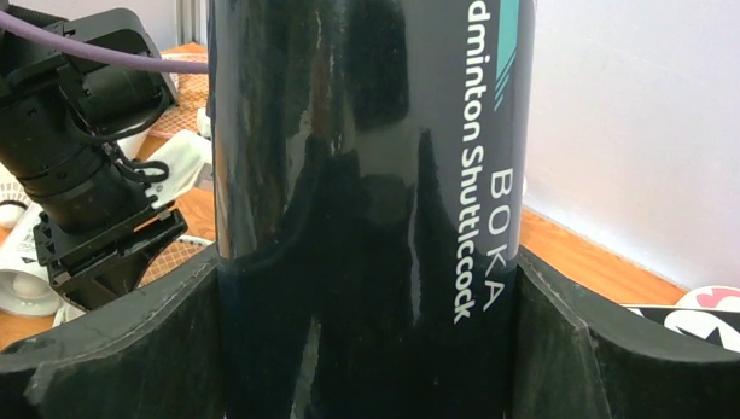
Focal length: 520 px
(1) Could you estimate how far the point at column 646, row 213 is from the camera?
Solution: 0.663 m.
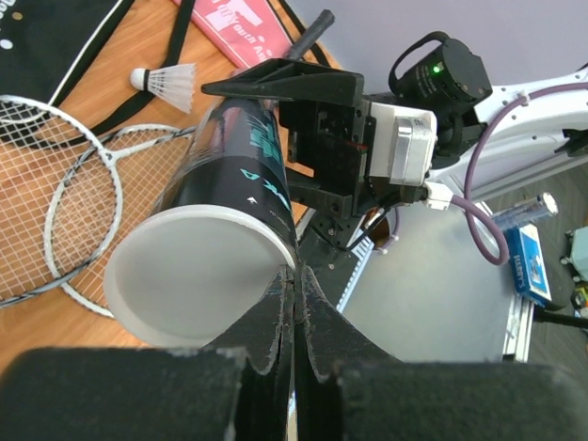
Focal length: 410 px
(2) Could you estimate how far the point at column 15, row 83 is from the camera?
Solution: 0.416 m.
